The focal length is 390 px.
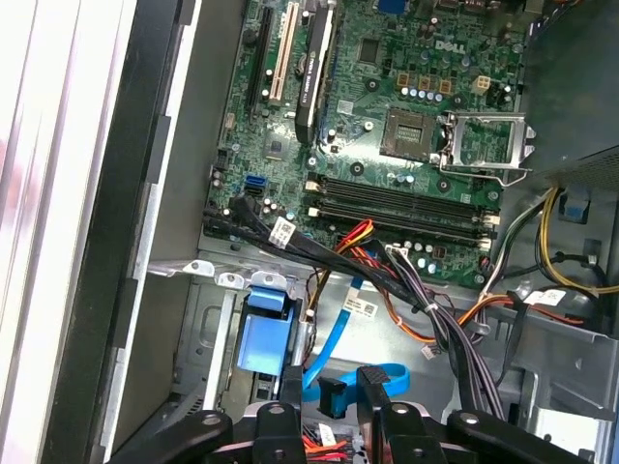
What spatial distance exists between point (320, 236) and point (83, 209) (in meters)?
0.218

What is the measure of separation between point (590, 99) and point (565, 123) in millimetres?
22

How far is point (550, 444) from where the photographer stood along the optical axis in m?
0.096

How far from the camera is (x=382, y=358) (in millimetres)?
338

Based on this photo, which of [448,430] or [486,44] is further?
[486,44]

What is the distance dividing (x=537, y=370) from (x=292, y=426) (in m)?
0.199

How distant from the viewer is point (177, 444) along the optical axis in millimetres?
94

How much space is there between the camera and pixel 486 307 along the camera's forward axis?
305mm

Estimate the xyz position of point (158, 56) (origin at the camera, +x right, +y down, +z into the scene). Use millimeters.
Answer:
(-68, -82, 173)

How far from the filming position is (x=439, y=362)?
0.336 metres

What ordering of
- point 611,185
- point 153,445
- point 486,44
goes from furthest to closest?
point 486,44 → point 611,185 → point 153,445

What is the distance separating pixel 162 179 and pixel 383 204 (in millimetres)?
194

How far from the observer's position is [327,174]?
328 millimetres

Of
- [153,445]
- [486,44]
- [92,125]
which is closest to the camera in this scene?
[153,445]

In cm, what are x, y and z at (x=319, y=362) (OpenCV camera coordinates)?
(0.9, 8.9, 27.0)

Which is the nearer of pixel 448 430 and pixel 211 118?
pixel 448 430

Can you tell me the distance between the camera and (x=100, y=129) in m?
0.350

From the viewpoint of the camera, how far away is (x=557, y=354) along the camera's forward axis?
220mm

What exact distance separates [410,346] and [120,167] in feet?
0.896

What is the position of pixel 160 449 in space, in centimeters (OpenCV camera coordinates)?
(-3.6, 5.2, 9.2)

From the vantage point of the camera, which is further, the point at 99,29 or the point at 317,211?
the point at 99,29

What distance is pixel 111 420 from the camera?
0.172 metres

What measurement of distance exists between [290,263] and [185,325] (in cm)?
10.8
